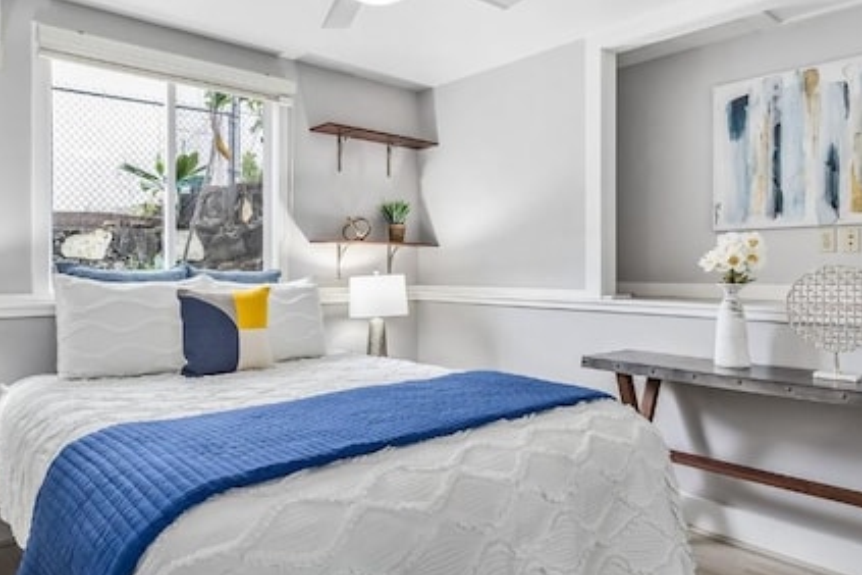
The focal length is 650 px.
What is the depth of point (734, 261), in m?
2.633
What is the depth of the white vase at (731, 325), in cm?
261.7
